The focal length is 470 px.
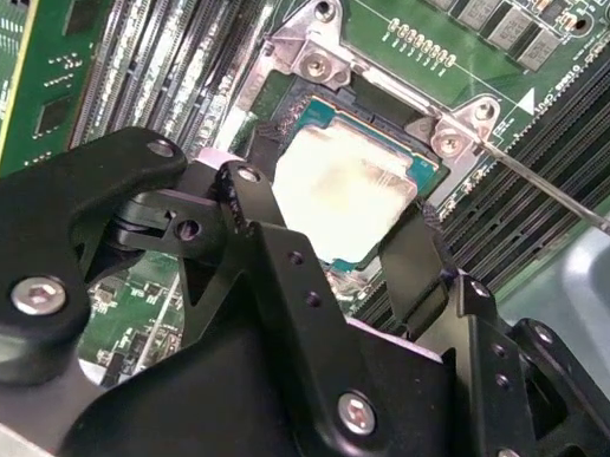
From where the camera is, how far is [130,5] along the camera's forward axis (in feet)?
0.40

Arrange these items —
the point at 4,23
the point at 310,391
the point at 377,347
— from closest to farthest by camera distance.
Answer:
1. the point at 310,391
2. the point at 377,347
3. the point at 4,23

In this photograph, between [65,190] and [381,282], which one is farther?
[381,282]

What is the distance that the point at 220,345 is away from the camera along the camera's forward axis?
71 millimetres

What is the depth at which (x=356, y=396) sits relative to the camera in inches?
2.54

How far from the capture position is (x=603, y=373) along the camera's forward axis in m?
0.14

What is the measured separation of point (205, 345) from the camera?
71mm

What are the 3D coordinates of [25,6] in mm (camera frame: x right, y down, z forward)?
(-70, -56, 115)

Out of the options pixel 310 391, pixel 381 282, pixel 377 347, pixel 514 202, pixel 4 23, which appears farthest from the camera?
pixel 381 282

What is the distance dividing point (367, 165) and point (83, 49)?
83mm

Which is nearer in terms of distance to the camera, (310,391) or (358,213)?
(310,391)

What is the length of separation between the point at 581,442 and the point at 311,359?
0.197 ft

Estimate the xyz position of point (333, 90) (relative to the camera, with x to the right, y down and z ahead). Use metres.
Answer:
(0.008, -0.040, 0.134)

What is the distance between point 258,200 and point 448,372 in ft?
0.17

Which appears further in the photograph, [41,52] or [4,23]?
[4,23]

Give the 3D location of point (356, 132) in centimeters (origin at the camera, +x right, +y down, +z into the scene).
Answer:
(1.5, -2.8, 13.5)

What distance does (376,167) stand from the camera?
140 millimetres

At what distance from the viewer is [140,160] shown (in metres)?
0.10

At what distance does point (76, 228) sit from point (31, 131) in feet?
0.20

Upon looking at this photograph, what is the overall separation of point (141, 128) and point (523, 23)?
0.10 m

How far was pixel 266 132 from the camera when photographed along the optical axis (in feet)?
0.44

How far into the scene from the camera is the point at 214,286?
0.331 ft

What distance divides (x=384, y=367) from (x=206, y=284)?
4.4cm
